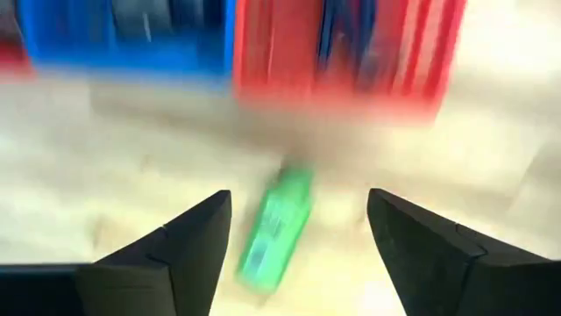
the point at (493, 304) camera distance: 5.3 cm
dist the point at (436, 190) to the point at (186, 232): 21.1 cm
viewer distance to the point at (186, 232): 7.1 cm
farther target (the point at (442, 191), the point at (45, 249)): The point at (45, 249)
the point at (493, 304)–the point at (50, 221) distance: 31.3 cm
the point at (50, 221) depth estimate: 24.9 cm
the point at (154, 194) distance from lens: 23.7 cm
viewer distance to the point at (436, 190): 22.2 cm
